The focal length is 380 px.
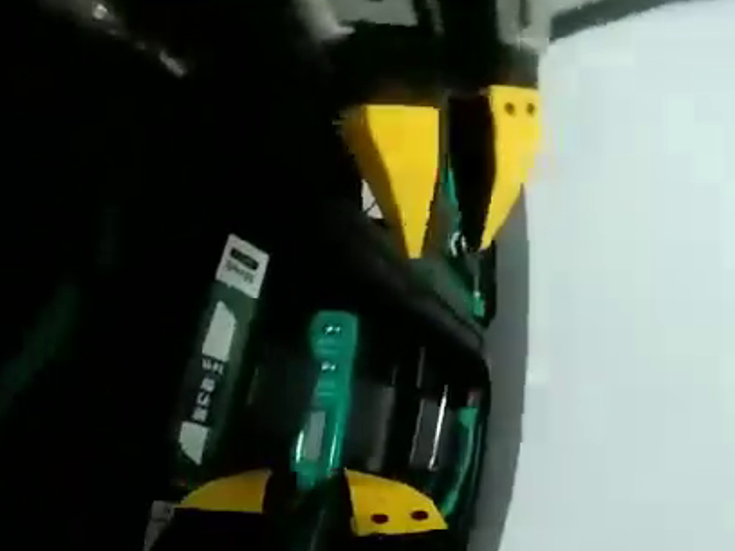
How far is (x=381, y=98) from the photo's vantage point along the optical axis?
3.53 inches

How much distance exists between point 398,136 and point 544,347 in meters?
0.418

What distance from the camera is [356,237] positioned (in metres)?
0.157

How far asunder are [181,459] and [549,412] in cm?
41.5

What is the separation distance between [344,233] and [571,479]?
0.376 m

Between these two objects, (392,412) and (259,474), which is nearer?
(259,474)

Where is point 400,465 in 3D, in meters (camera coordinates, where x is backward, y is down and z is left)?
(-0.156, 0.084, -0.017)

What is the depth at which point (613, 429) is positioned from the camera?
0.328m

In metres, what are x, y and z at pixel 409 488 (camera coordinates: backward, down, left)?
(-0.091, 0.057, -0.013)

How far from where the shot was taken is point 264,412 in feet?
0.356

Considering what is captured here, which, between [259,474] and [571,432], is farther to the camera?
[571,432]

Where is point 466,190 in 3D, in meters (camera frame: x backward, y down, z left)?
(-0.129, -0.030, -0.035)

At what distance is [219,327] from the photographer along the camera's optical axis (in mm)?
103

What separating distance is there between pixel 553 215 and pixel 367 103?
0.511m

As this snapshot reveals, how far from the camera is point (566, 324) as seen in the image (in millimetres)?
429

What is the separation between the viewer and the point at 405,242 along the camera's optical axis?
0.114 m

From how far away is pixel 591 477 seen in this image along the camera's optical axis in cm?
31.5

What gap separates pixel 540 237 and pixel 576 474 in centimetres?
32.2

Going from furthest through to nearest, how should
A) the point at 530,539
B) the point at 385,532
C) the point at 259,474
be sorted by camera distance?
1. the point at 530,539
2. the point at 259,474
3. the point at 385,532

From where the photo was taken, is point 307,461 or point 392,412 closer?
point 307,461

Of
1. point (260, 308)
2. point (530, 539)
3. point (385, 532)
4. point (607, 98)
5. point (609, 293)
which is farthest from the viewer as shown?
point (607, 98)

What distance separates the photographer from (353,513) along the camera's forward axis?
0.077 meters

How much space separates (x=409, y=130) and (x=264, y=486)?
9.9 cm
